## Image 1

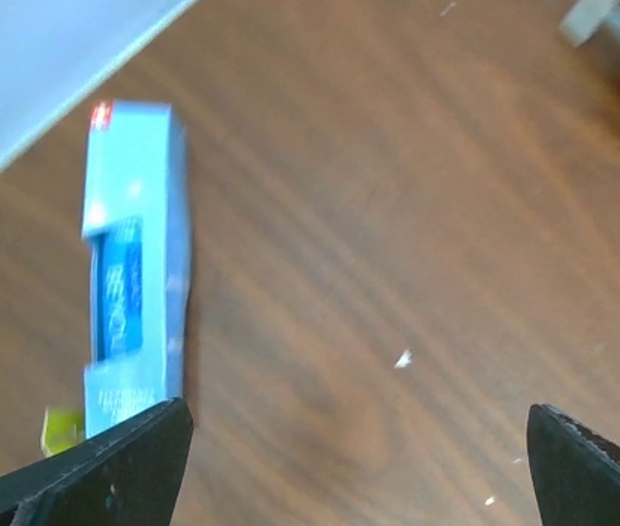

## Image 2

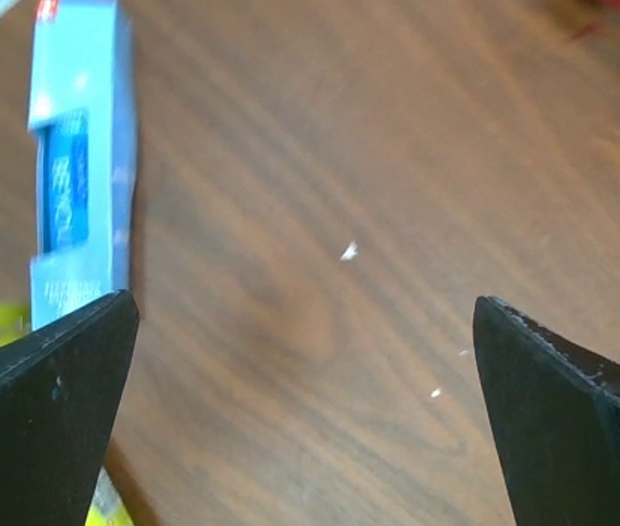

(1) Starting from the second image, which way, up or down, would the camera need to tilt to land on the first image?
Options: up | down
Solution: up
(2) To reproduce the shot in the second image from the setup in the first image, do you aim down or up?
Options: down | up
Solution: down
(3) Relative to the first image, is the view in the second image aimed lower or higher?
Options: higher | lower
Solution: lower
